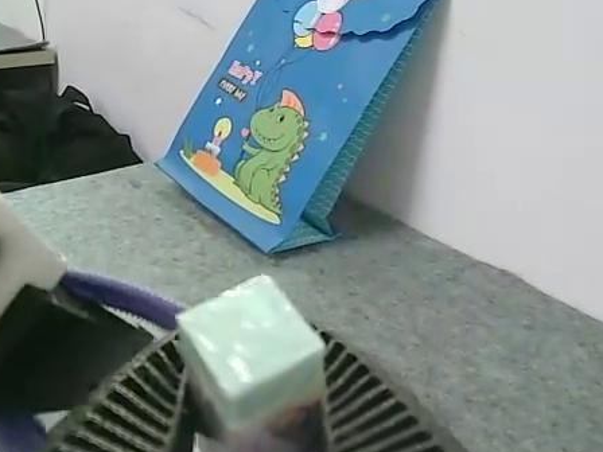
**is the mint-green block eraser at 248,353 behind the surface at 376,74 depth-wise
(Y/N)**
N

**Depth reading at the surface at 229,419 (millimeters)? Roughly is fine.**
98

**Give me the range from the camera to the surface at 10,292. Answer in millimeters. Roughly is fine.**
139

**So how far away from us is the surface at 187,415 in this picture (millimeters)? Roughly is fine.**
105

